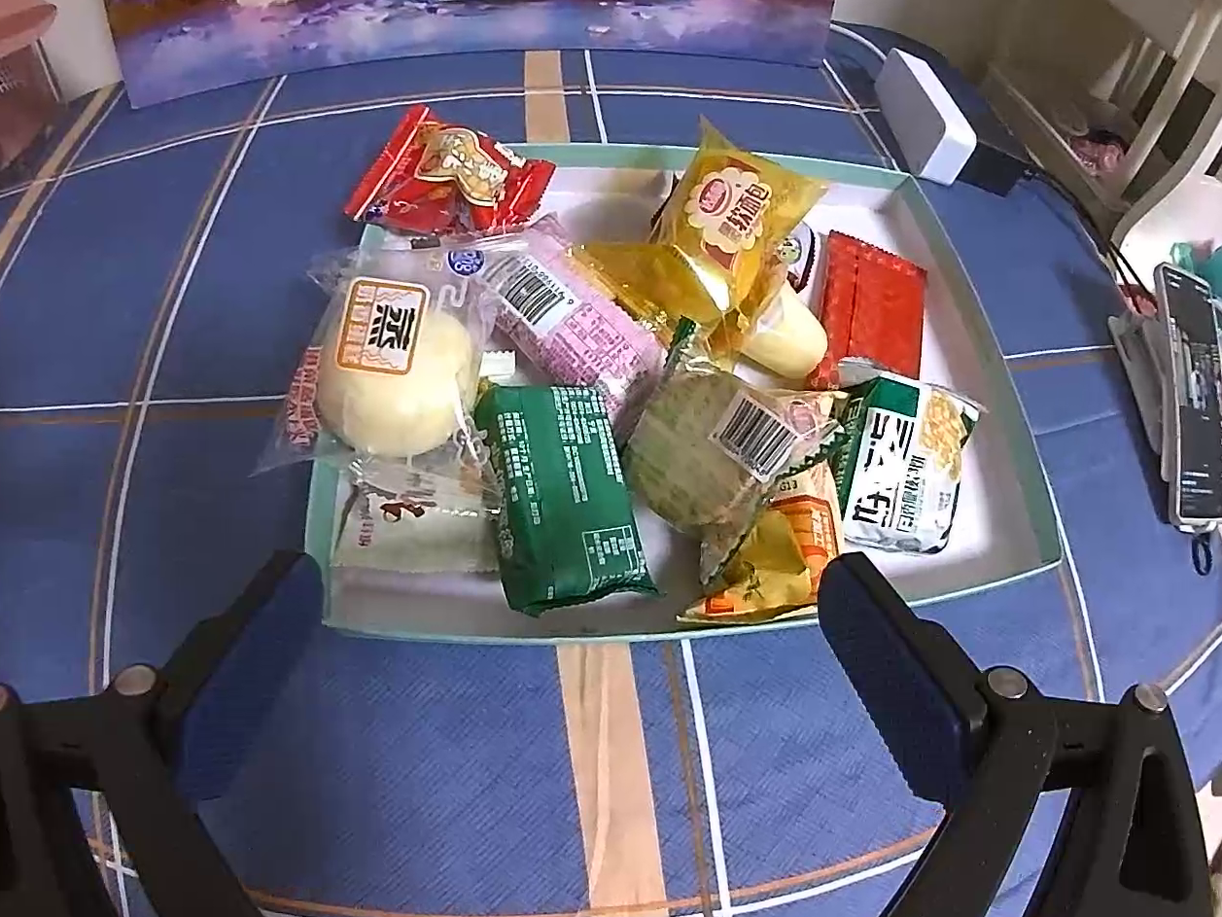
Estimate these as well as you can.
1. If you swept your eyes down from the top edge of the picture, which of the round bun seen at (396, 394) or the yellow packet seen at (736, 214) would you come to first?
the yellow packet
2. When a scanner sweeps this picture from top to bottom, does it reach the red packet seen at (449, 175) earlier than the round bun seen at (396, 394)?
yes
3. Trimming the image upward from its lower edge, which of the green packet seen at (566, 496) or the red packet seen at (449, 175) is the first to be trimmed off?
the green packet
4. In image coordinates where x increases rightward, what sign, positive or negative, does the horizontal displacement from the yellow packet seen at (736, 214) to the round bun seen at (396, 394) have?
negative
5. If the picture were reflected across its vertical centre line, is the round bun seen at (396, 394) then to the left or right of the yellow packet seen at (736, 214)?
right
